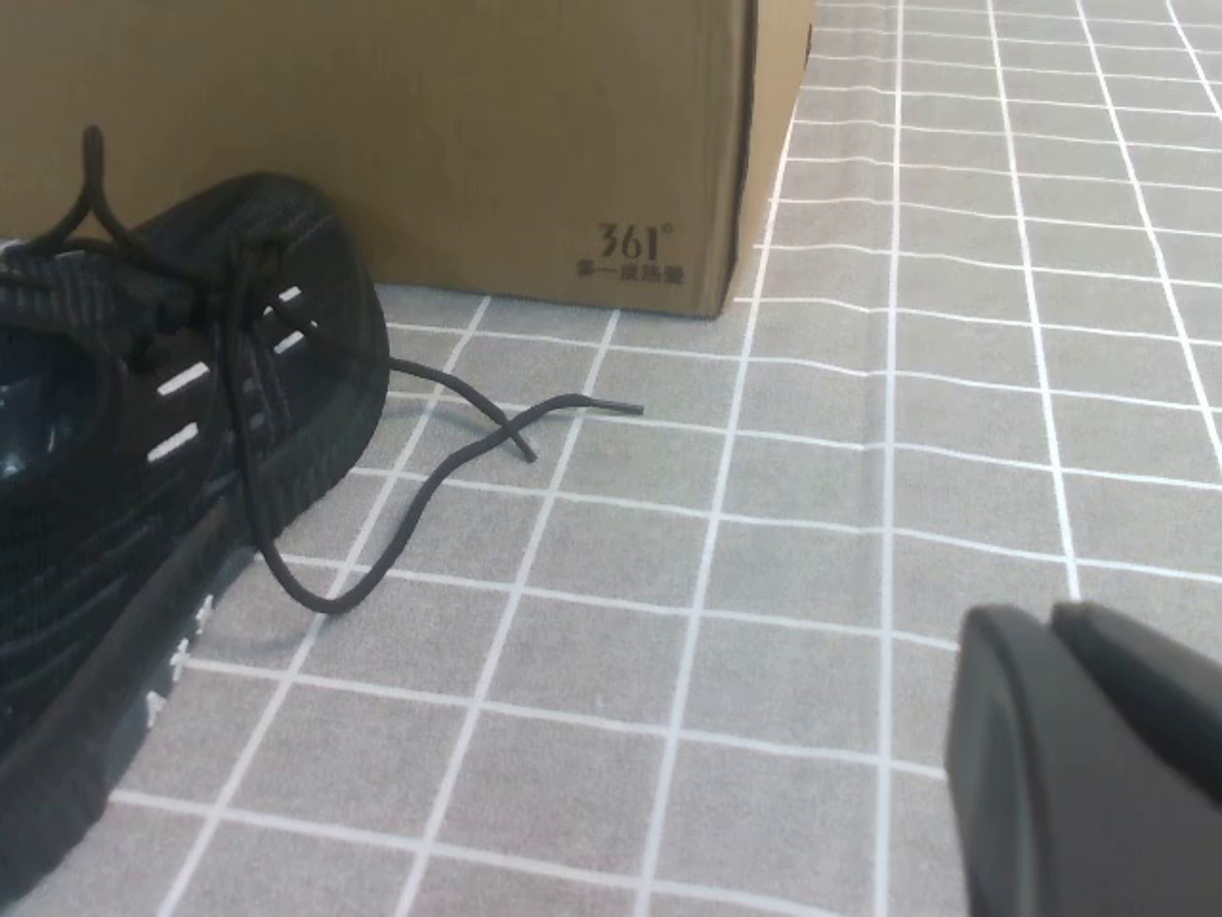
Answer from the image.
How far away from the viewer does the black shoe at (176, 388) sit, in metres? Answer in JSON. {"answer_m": 0.285}
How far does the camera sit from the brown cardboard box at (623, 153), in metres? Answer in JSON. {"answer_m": 0.370}
